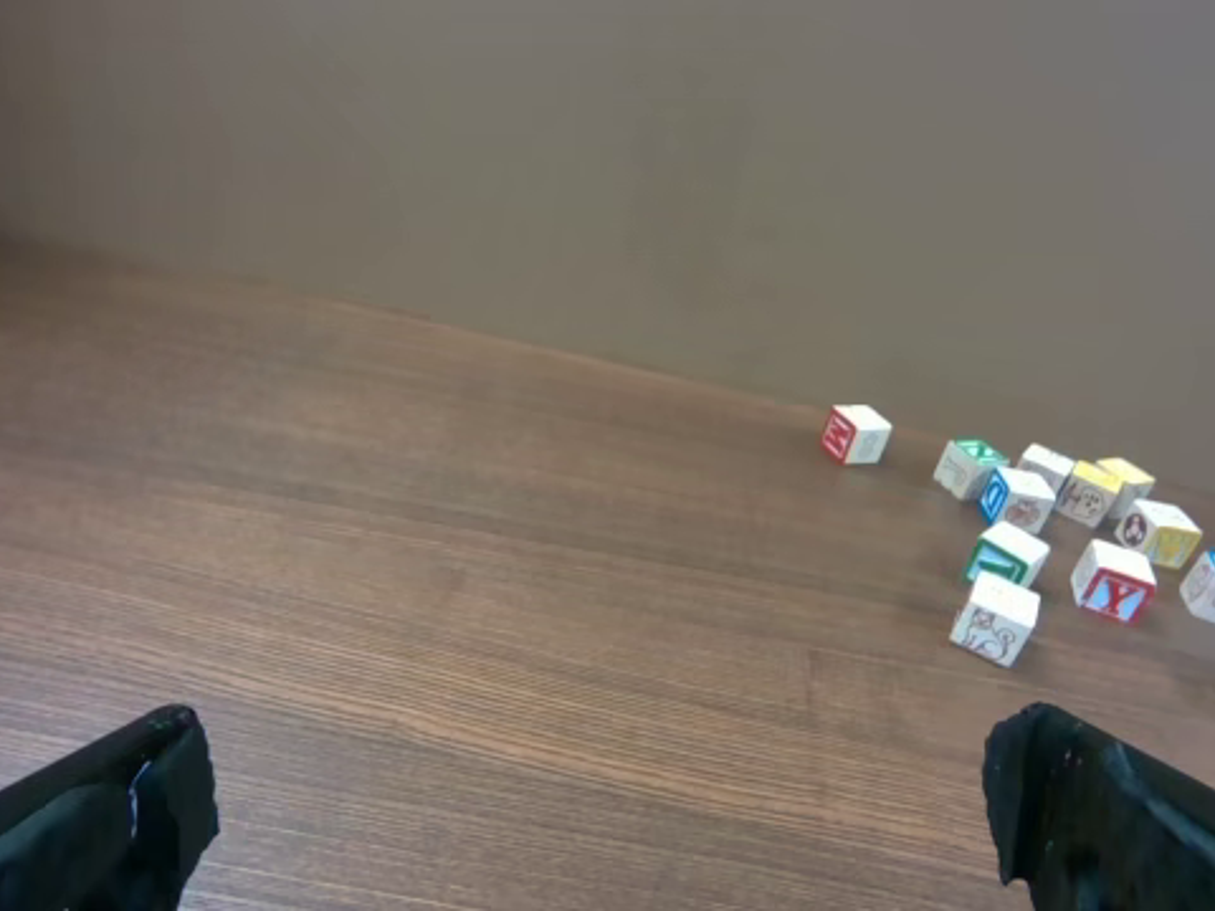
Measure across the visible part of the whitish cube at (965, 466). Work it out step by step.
True span ~ 4.0 cm
Endpoints: (947, 489), (986, 443)
Span in the image = sqrt((986 - 947)**2 + (489 - 443)**2) = 60 px
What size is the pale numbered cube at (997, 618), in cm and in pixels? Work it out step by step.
True span ~ 3.7 cm
Endpoints: (980, 653), (1014, 585)
Span in the image = sqrt((1014 - 980)**2 + (653 - 585)**2) = 76 px
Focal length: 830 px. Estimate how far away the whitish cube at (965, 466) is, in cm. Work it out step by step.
Distance = focal length * true span / span in the image = 830 * 4.0 / 60 = 55.3 cm
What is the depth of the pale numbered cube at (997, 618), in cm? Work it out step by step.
Distance = focal length * true span / span in the image = 830 * 3.7 / 76 = 40.4 cm
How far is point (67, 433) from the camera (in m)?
0.423
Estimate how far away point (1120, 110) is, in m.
0.515
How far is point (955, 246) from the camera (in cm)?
56.7
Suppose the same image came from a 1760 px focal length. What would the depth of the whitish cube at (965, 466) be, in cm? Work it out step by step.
Distance = focal length * true span / span in the image = 1760 * 4.0 / 60 = 117.3 cm
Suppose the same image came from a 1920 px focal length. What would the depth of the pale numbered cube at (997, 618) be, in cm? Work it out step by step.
Distance = focal length * true span / span in the image = 1920 * 3.7 / 76 = 93.5 cm
